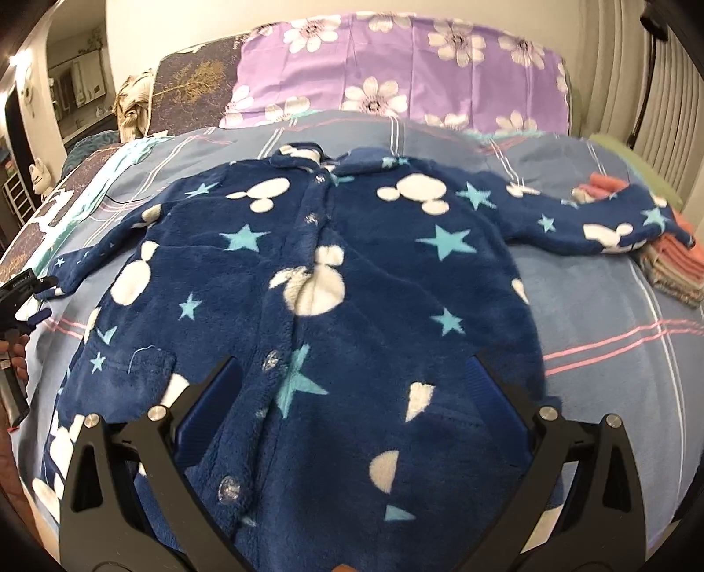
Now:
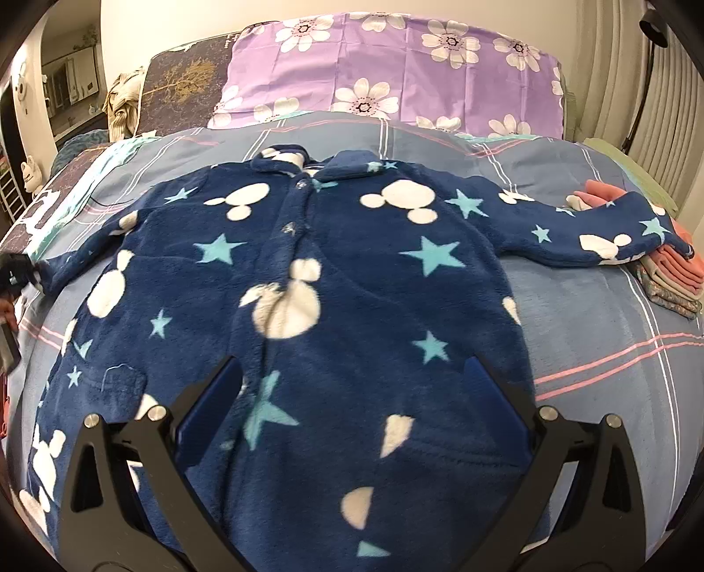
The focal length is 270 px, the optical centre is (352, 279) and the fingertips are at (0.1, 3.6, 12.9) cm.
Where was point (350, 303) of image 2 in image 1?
[371, 283]
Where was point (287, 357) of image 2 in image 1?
[315, 332]
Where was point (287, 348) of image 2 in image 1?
[316, 323]
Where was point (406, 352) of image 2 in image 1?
[425, 326]
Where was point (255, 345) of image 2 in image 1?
[286, 321]
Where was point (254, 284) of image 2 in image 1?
[281, 268]
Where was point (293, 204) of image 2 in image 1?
[314, 196]
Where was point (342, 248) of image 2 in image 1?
[361, 236]
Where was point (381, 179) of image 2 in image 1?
[395, 173]
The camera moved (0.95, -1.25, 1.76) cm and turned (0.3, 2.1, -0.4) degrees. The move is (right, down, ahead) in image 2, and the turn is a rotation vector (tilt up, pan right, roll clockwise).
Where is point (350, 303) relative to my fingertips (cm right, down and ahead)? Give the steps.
Same point in image 1: (371, 283)
Lens distortion: small
With the camera's turn undone = (371, 283) rotated by (-0.3, -2.1, 0.4) degrees = (361, 285)
Disparity in y = 285 - 303 = -18 px
Pixels from centre = 285 - 279 = 6 px
Depth = (focal length * move down - pixels from centre * move ahead) / disparity = (270 * (-1.25) - 6 * 1.76) / (-18) = (-337.5 - 10.56) / (-18) = -348.06 / (-18) = 19.3 cm
Right of the camera = (x - centre x) * depth / focal length = (350 - 352) * 19.3 / 270 = -0.1 cm
Down from the camera = (y - centre y) * depth / focal length = (303 - 279) * 19.3 / 270 = 1.7 cm
From the fingertips = (right, down, depth) - fingertips = (-0.1, 1.7, 19.3) - (0.1, 3.6, 12.9) = (-0.2, -1.9, 6.4) cm
If I closed now, would that point be between the fingertips? no
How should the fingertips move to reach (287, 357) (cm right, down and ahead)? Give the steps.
Same point in image 1: (315, 332)
Lens distortion: too large to triangulate
Estimated depth: about 16.1 cm
Right of the camera: about -4.1 cm
Down from the camera: about 4.9 cm
From the fingertips = (right, down, depth) - fingertips = (-4.1, 4.9, 16.1) - (0.1, 3.6, 12.9) = (-4.2, 1.3, 3.2) cm
If I closed now, would that point be between the fingertips? no
